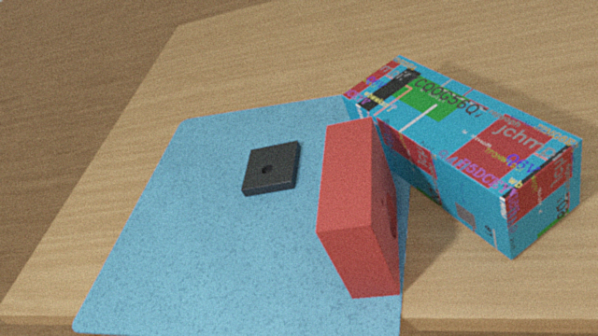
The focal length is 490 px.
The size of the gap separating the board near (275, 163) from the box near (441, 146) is 3.1 inches.
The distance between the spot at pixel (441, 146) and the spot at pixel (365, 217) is 4.2 inches.
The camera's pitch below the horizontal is 41°.
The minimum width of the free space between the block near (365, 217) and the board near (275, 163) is 3.1 inches.
